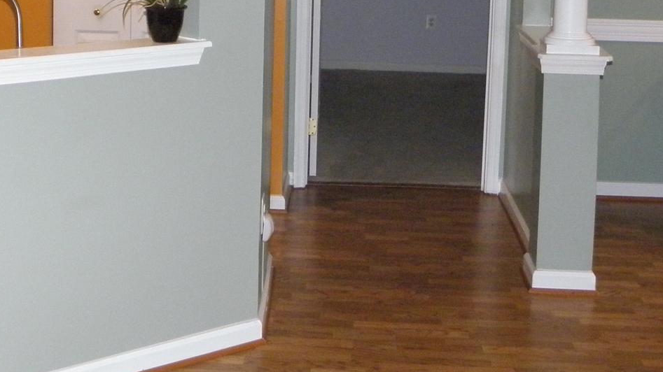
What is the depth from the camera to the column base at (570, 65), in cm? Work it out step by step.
Edge pixels: (538, 62), (612, 59)
Actual size across the view: about 28.5 cm
Apparent size = sqrt((612 - 538)^2 + (62 - 59)^2) = 74 px
Focal length: about 1160 px
Depth = focal length * actual size / apparent size = 1160 * 28.5 / 74 = 446.8 cm
